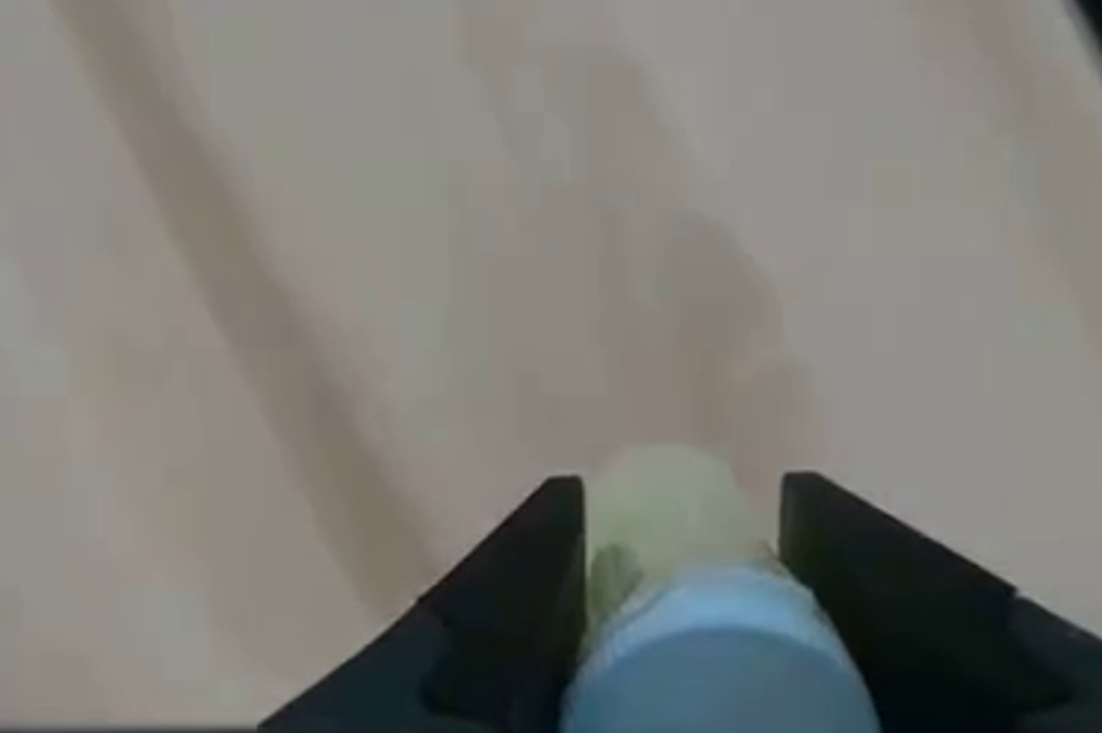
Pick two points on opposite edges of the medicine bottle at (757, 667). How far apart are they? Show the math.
Actual span ~ 2.1 cm
Edge pixels: (577, 667), (858, 667)
Span in the image = 858 - 577 = 281 px
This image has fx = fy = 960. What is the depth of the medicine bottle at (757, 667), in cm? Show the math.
Distance = focal length * actual span / span in the image = 960 * 2.1 / 281 = 7.2 cm
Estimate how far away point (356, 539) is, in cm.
28.2
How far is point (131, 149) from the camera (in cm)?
28.0
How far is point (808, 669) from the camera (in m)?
0.072
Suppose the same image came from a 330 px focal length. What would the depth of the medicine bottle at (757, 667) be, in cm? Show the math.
Distance = focal length * actual span / span in the image = 330 * 2.1 / 281 = 2.5 cm
